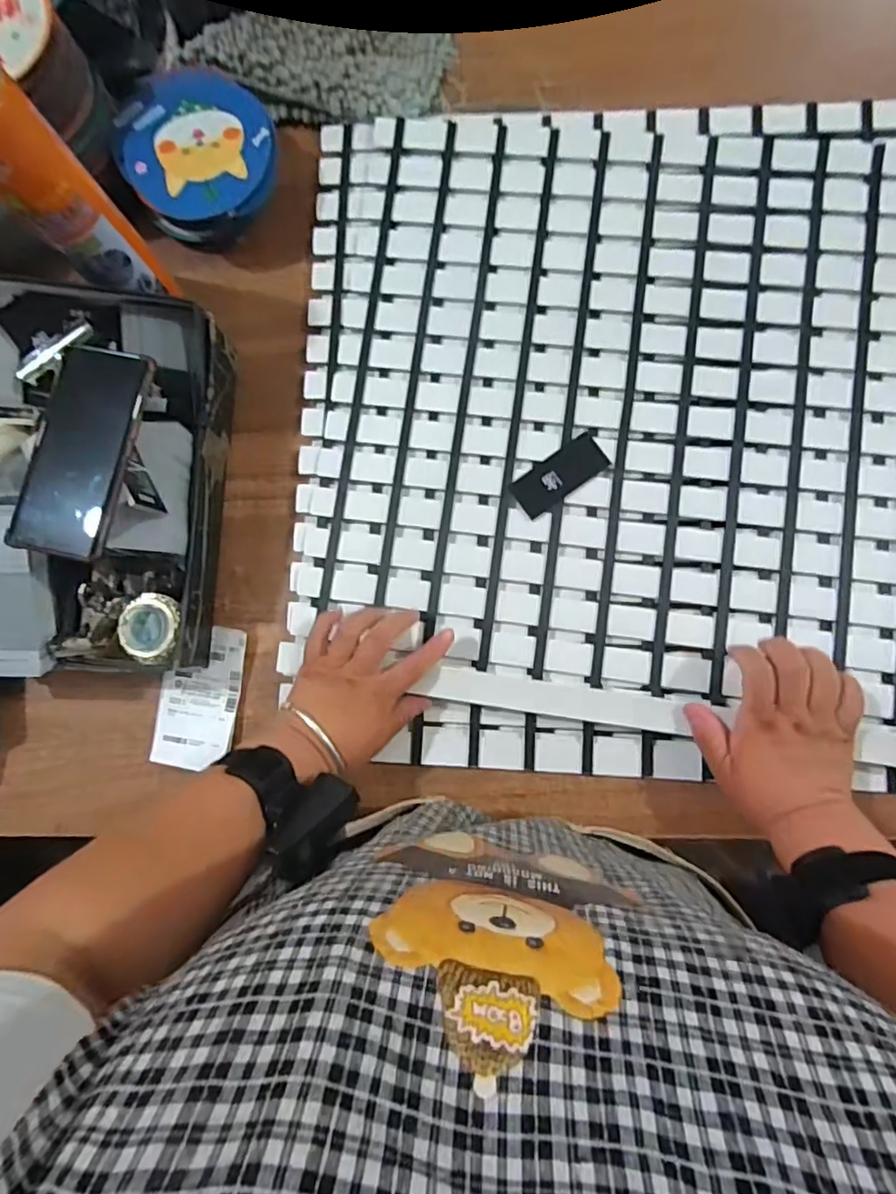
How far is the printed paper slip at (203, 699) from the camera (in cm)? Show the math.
Edge pixels: (215, 626), (189, 771)
Actual size ≈ 14.0 cm
Size in pixels = √((215 − 189)² + (771 − 626)²) = 147 px
Focal length ≈ 590 px
Distance from the camera = focal length × actual size / size in pixels = 590 × 14.0 / 147 = 56.2 cm
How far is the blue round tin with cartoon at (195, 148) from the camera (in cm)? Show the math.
Edge pixels: (197, 68), (197, 248)
Actual size ≈ 17.9 cm
Size in pixels = 248 − 68 = 180 px
Distance from the camera = focal length × actual size / size in pixels = 590 × 17.9 / 180 = 58.7 cm
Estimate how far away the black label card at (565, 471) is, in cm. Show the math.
Edge pixels: (517, 505), (599, 446)
Actual size ≈ 9.3 cm
Size in pixels = √((599 − 517)² + (505 − 446)²) = 101 px
Distance from the camera = focal length × actual size / size in pixels = 590 × 9.3 / 101 = 54.3 cm
